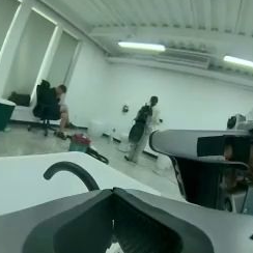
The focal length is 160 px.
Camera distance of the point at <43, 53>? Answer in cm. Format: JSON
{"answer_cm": 319.7}
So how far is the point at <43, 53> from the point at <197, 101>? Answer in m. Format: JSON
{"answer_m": 4.080}
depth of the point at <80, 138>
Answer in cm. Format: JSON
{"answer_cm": 229.6}
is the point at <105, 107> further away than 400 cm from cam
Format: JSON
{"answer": true}
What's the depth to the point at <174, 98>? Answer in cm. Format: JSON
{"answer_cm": 420.4}
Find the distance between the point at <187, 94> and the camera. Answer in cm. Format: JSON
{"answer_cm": 408.1}
